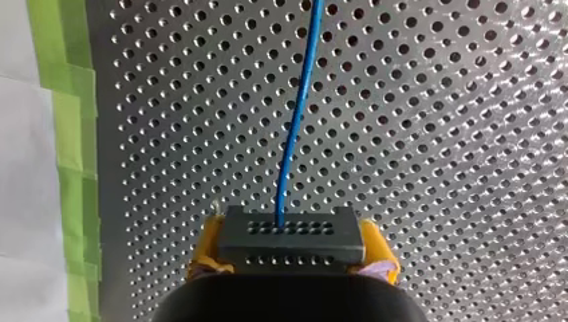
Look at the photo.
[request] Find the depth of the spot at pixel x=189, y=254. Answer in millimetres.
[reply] 445 mm
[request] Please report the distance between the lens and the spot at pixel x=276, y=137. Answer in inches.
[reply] 14.3 in
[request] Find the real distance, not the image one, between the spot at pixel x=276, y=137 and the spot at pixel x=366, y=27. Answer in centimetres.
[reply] 11.8 cm
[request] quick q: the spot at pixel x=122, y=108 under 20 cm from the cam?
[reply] No
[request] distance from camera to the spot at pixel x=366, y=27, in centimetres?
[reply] 31.2 cm
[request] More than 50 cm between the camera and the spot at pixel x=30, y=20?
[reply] No
